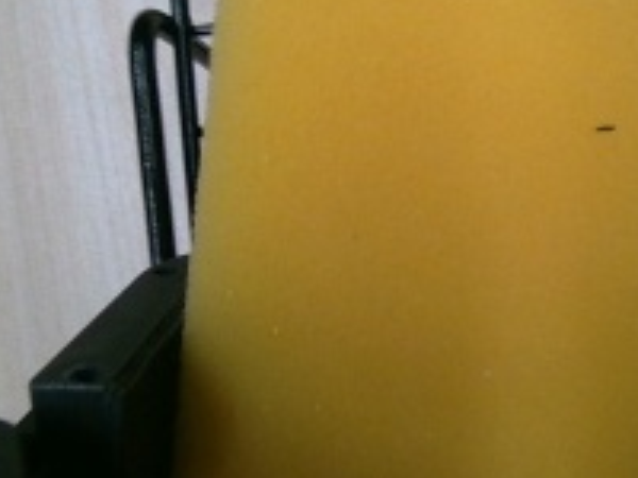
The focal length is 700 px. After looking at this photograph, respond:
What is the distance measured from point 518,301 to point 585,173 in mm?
13

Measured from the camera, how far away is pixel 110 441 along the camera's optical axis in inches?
2.47

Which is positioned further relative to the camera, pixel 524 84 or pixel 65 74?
pixel 65 74

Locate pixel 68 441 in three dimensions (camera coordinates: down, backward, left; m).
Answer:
(0.017, -0.063, 0.021)

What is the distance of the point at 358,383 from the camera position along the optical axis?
6.3 centimetres

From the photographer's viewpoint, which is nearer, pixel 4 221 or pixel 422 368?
pixel 422 368

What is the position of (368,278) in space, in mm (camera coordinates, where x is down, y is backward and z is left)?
(4, -62, -5)

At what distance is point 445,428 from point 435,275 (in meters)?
0.014

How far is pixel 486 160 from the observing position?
61 millimetres

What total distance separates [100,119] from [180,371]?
106mm

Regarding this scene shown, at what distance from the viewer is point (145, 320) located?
0.075m

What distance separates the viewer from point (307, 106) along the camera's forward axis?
0.063 meters

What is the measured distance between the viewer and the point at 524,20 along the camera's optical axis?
60 mm

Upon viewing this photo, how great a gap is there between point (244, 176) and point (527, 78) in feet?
0.090

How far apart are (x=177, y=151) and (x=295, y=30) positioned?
0.102 metres

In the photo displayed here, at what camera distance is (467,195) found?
61 mm

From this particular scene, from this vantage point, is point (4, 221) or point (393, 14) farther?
point (4, 221)

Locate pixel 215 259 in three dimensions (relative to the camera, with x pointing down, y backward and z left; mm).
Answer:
(2, -67, 9)

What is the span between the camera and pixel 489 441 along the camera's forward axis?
0.200 feet

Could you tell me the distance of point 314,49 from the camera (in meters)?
0.063

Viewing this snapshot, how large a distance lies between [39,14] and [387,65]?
12.8cm
